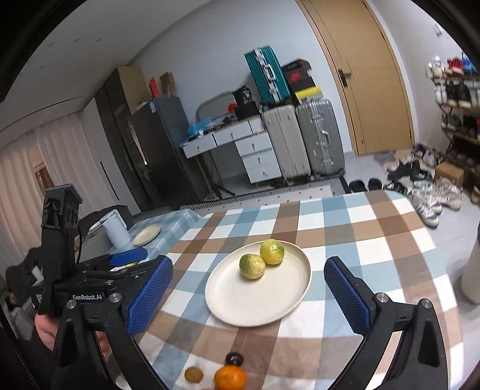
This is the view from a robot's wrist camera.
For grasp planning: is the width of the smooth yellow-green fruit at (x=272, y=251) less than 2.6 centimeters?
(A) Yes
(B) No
B
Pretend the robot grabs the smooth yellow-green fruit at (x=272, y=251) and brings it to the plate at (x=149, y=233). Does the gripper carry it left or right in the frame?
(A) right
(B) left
B
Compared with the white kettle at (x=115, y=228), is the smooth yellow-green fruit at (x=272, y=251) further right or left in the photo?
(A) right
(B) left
A
